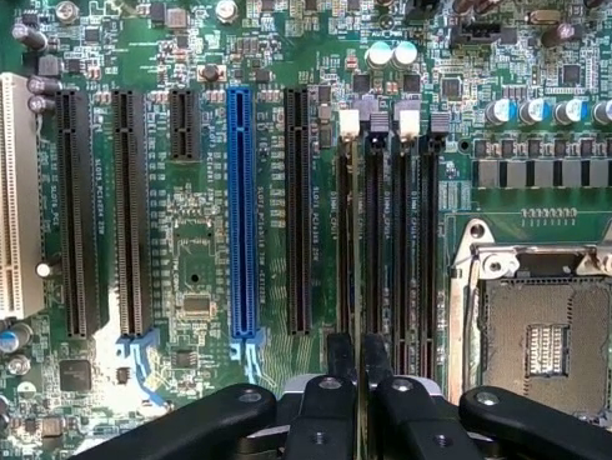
The bare processor socket at pixel (548,343) is how far from the camera?
7.5 in
How far apart, point to point, are the spot at pixel (229,364) and the spot at pixel (229,341)?
0.4 in
What distance is there between the spot at pixel (56,380) and the bare processor socket at pixel (548,343)?
7.6 in
Please tell me the depth of the spot at pixel (417,205) as seen from the camera.
7.3 in
Camera-to-spot at pixel (56,380) range?
7.7 in
depth from camera for the spot at pixel (431,49)
7.1 in
What depth does the camera see the spot at pixel (229,341) at?
7.6 in
i need the depth for the spot at pixel (229,364)
7.7 in
